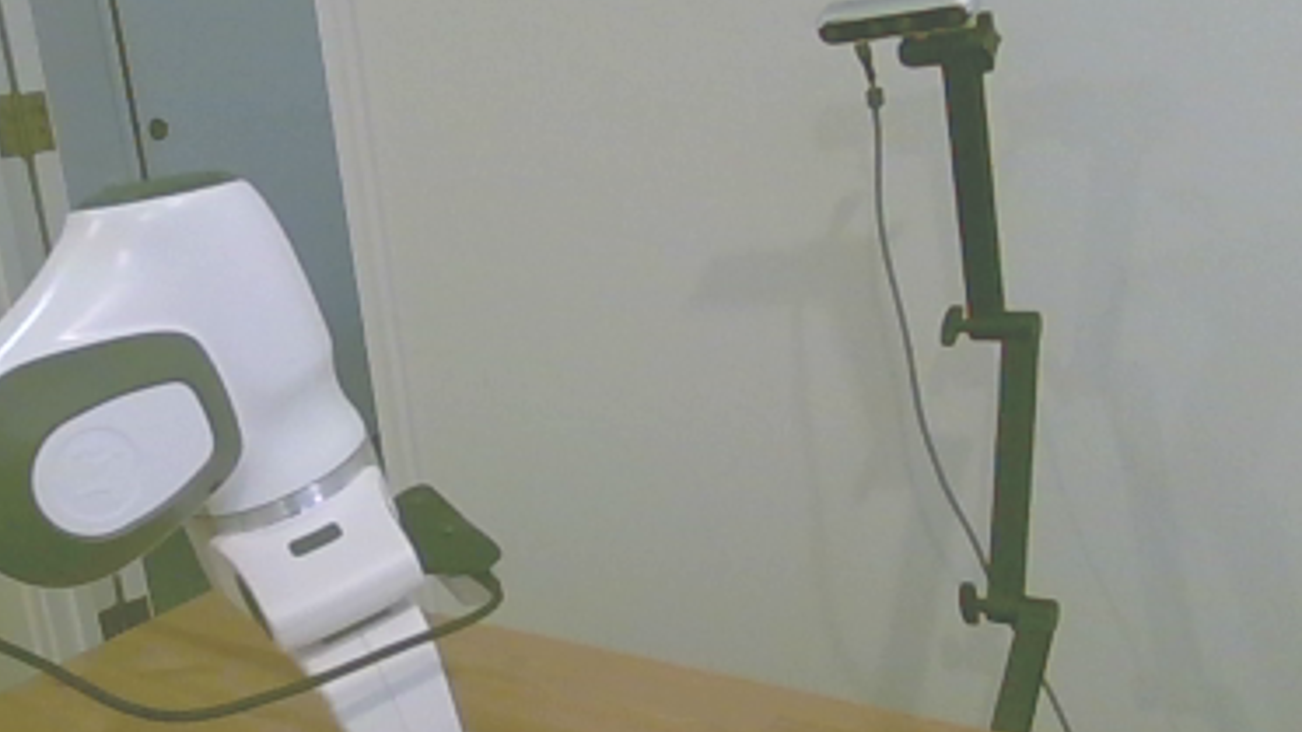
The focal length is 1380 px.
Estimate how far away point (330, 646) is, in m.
0.534
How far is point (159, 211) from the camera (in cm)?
51.7
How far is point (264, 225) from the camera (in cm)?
54.4
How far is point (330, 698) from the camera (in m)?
0.527
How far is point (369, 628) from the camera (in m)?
0.536
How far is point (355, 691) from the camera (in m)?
0.528
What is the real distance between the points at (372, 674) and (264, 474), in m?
0.091
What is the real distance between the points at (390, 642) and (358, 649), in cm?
1.2
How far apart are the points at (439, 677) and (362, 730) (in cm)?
3.6
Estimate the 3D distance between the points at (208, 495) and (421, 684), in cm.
11.0
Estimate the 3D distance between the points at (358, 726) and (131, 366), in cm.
16.2
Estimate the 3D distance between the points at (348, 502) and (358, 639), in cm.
6.0
